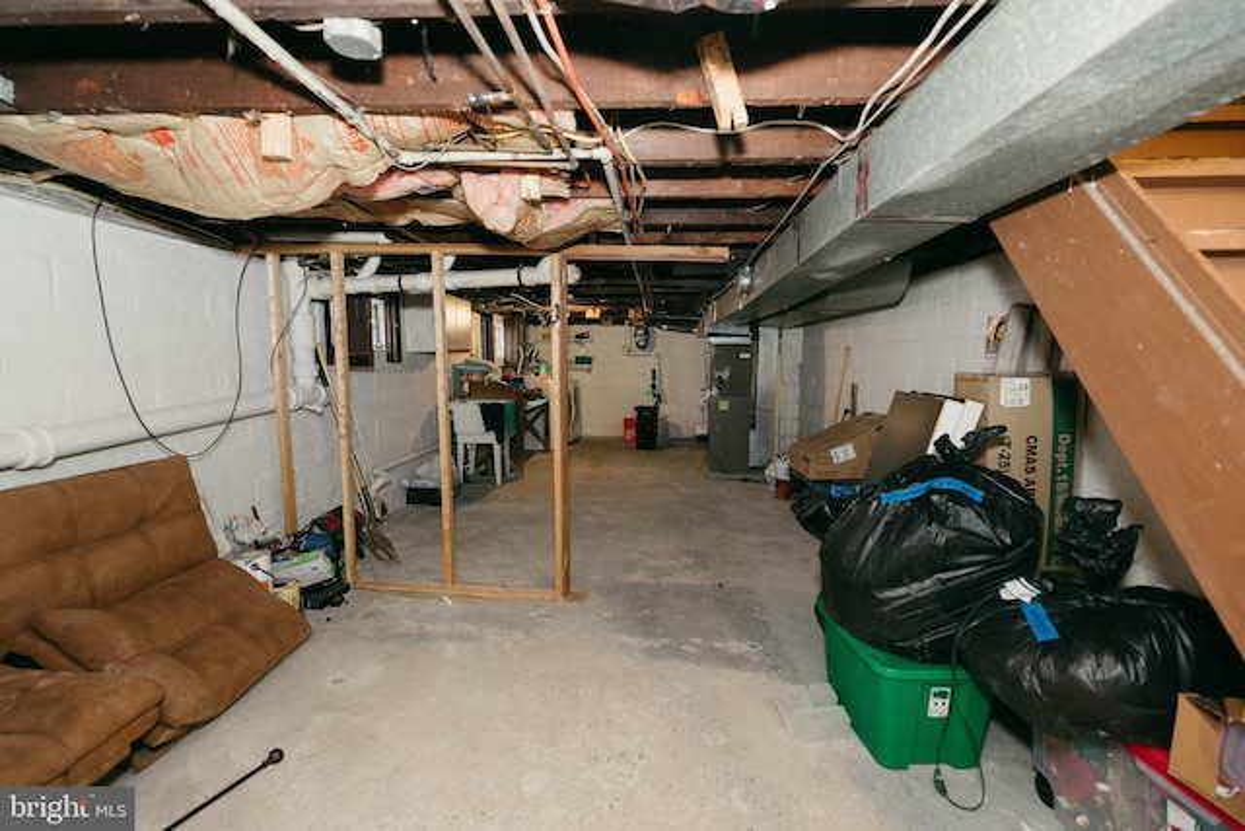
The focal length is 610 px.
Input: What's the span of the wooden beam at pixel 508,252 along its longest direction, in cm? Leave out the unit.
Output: 208
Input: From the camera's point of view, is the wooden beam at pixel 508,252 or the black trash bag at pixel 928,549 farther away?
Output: wooden beam
